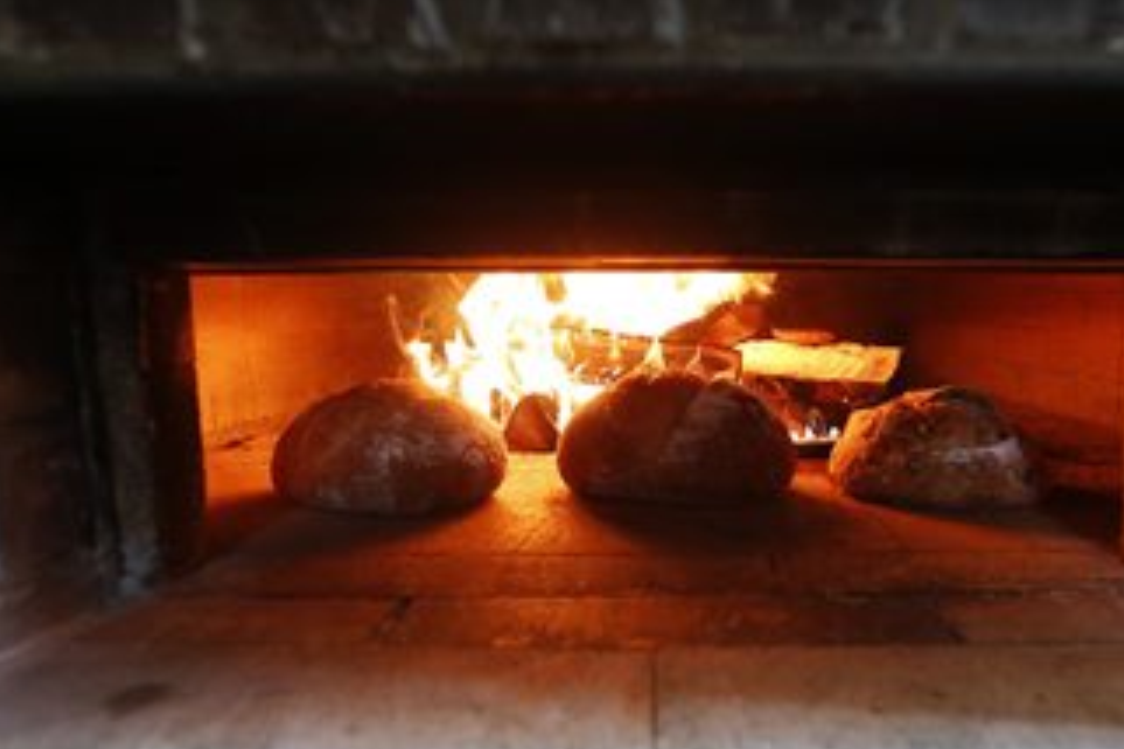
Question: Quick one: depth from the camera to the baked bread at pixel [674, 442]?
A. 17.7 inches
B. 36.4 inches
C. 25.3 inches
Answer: B

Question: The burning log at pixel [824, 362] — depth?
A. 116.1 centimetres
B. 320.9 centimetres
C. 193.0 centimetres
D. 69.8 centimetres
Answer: A

